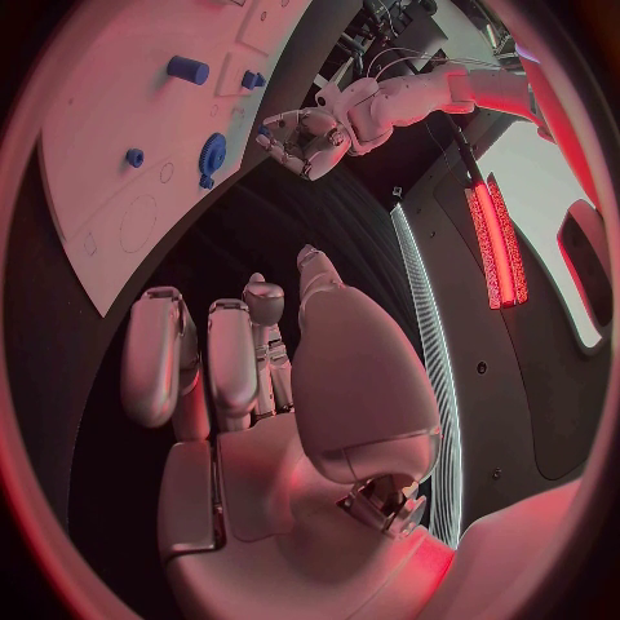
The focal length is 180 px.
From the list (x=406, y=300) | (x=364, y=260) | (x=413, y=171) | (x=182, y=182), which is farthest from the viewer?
(x=413, y=171)

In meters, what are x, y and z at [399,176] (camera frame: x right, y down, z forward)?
(1.797, -2.034, 2.651)

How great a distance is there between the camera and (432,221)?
2.099 m

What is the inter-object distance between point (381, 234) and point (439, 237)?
87.5 centimetres

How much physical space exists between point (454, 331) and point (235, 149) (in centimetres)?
207.0

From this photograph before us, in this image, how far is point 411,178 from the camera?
2646mm

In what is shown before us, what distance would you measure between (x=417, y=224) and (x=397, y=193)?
0.870 meters

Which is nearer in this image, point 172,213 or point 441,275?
point 172,213

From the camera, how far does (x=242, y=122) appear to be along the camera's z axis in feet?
0.821

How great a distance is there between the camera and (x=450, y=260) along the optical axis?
1679 mm

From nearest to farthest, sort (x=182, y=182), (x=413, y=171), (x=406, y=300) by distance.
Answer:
(x=182, y=182) < (x=406, y=300) < (x=413, y=171)

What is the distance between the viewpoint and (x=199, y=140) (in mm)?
176

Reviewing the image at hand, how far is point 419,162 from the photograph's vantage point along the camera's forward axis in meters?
2.425

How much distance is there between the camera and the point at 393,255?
6.947 feet

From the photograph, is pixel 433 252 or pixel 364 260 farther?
pixel 433 252

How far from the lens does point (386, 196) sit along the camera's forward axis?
2.924 meters

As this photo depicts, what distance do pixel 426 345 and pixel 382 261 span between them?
0.902 meters

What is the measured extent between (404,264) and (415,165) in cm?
173.5

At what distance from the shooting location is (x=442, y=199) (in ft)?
6.547

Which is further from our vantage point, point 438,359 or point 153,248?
point 438,359

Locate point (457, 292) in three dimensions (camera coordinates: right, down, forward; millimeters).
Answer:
(1690, -154, 1485)

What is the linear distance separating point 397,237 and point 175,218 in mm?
3213

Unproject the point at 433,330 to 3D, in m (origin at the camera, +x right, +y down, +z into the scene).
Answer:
(1.437, 0.181, 1.637)
